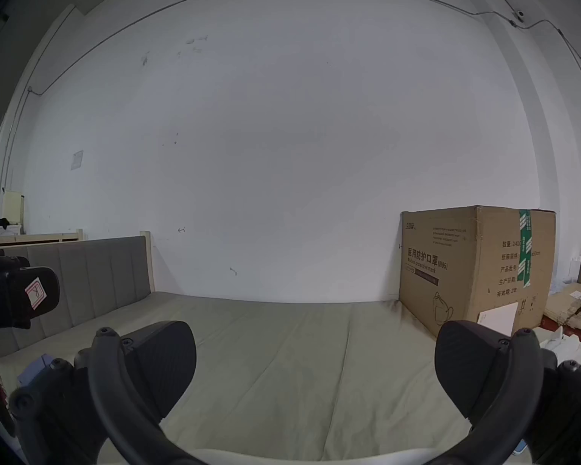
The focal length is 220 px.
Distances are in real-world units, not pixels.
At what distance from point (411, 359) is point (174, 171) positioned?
1492mm

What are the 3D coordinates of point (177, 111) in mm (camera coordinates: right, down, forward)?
(-778, -784, 1168)

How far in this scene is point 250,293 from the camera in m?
1.162

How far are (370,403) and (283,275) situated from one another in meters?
0.809

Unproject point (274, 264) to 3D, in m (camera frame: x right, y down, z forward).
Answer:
(-0.089, 0.173, 1.144)

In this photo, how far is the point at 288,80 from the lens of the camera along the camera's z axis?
1.088 m

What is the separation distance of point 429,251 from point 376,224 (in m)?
0.360

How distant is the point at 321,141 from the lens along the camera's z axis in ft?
3.572

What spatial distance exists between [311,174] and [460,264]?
824 mm

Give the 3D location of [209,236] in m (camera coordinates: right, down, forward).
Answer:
(-0.464, 0.025, 1.174)

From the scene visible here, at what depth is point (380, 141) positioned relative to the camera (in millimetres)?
1051

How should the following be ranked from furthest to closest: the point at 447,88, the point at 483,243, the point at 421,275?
1. the point at 447,88
2. the point at 421,275
3. the point at 483,243

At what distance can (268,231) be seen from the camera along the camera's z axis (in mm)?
1140

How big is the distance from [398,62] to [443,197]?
3.102ft

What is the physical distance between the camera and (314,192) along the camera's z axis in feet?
3.635

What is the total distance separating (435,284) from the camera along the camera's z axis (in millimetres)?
695

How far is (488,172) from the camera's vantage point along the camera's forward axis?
0.953 metres

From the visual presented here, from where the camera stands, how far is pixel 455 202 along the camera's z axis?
3.285ft

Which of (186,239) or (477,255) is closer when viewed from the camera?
(477,255)

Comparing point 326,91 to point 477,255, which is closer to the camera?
point 477,255

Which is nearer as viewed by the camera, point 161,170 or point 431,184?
point 431,184

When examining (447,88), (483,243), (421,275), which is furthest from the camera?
(447,88)

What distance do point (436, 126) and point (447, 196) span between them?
446mm
